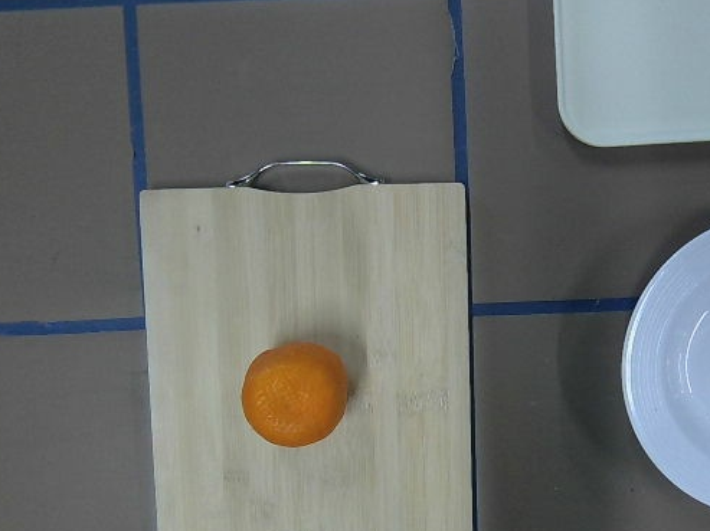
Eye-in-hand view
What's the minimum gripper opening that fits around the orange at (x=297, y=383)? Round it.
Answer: The span of the orange at (x=297, y=383) from edge to edge is 3 inches.
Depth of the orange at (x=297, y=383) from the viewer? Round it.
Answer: From the lens, the orange at (x=297, y=383) is about 18 inches away.
